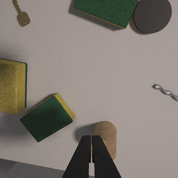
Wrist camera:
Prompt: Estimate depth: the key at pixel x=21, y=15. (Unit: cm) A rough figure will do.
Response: Around 29 cm.

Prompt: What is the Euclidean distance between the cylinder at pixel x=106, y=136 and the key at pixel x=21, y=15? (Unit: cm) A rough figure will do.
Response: Around 26 cm.

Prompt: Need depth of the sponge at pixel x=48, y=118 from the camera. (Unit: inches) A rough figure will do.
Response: Around 12 in.

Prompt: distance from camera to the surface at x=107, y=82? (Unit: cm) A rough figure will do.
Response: Around 30 cm.

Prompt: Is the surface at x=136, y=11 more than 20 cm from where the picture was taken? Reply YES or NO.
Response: YES.

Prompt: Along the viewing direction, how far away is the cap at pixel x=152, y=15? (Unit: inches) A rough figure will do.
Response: Around 10 in.

